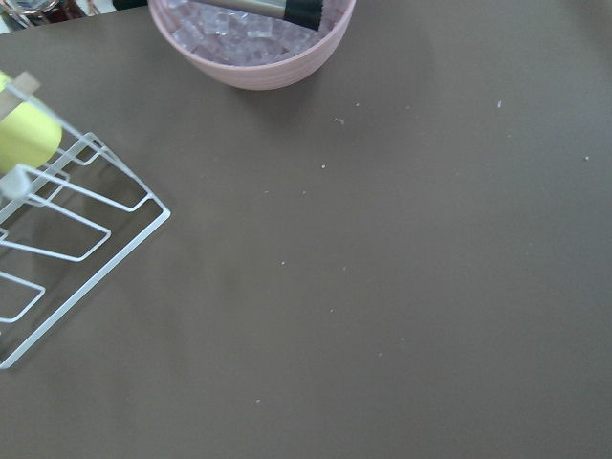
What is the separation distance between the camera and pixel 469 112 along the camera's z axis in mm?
464

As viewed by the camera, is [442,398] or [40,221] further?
[40,221]

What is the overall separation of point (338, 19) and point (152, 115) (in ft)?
0.74

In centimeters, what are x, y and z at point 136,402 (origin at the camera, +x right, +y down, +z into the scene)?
(-16.1, 16.1, 42.0)

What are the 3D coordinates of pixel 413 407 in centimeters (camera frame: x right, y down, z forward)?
(9.6, 15.8, 40.0)

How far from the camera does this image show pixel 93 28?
527mm

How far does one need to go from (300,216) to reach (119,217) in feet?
0.63

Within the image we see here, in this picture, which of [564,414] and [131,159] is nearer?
[564,414]

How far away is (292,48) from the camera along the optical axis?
1.464 feet

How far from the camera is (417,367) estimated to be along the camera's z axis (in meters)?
0.41

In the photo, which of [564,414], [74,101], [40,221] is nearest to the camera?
[564,414]

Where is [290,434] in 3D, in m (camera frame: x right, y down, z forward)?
(-0.015, 0.184, 0.403)

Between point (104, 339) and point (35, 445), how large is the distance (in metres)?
0.11

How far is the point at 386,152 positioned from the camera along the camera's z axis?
461mm

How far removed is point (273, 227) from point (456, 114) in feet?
0.74

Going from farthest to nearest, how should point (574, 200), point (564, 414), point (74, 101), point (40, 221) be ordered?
point (74, 101), point (40, 221), point (574, 200), point (564, 414)

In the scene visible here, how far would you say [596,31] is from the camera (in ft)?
1.56

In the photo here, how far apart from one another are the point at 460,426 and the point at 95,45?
22.19 inches

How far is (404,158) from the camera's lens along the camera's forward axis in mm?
458

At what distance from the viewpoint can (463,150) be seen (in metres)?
0.46

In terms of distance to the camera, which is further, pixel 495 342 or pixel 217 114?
pixel 217 114

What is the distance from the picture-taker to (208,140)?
48.0 centimetres

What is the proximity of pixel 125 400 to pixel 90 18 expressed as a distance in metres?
0.44
